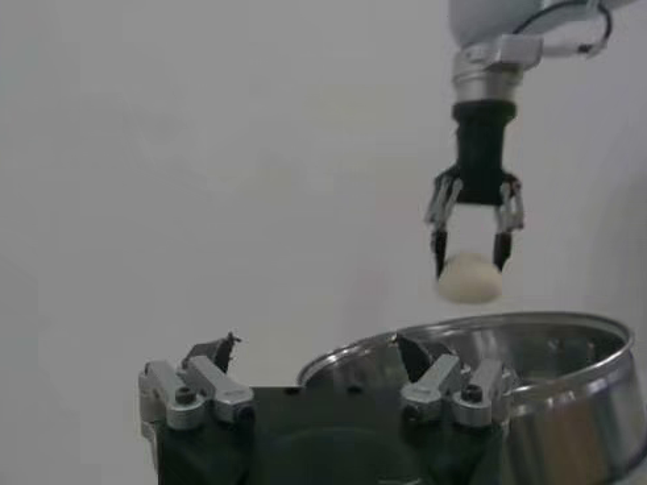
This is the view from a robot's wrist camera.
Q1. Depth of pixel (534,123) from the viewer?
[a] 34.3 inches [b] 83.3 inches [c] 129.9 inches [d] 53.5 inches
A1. [a]

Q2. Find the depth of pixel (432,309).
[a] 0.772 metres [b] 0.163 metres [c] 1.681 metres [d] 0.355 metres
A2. [a]

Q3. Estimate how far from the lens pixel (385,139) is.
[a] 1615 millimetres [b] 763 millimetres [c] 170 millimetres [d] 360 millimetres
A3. [b]

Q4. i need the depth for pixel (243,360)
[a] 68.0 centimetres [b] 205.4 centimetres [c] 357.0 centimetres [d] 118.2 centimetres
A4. [a]

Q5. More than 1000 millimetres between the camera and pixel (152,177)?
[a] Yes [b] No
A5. [b]

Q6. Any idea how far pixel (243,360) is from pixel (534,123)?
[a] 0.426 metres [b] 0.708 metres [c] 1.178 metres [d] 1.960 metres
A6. [b]

